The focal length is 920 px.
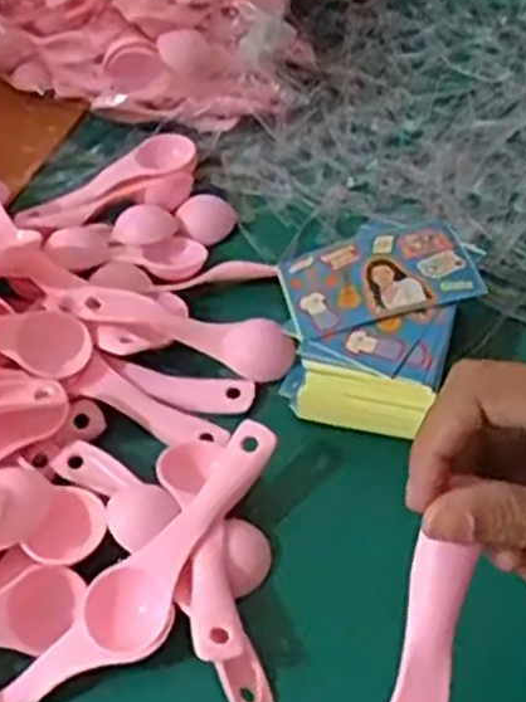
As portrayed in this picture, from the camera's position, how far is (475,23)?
0.626m

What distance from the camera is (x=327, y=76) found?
606 mm

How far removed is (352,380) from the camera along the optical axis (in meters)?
0.414

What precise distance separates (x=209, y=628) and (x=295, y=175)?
295 mm

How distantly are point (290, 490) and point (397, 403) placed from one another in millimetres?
64

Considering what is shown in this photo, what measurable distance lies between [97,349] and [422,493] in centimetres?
23.8

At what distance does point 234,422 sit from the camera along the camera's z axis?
447mm

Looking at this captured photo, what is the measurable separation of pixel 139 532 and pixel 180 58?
1.041 ft

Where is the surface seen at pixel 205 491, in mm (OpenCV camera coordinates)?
(-25, 61, 396)

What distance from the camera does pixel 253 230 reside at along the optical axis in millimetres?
533

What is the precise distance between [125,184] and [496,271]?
21.9 centimetres

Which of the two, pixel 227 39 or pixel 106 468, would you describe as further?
pixel 227 39

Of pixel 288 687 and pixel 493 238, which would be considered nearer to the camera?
pixel 288 687

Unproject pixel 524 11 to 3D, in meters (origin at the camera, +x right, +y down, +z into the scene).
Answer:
(0.180, -0.233, 0.630)

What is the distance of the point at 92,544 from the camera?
39.2 cm

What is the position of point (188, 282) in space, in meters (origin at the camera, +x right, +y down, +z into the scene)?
(-0.040, -0.037, 0.498)

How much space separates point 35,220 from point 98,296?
92mm

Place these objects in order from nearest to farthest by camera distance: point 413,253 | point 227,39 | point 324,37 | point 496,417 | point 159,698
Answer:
point 496,417 → point 159,698 → point 413,253 → point 227,39 → point 324,37

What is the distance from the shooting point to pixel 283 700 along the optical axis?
36.4cm

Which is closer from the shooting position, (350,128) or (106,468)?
(106,468)

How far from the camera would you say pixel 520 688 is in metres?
0.347

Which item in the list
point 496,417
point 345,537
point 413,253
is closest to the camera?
point 496,417

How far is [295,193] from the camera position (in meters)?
0.547
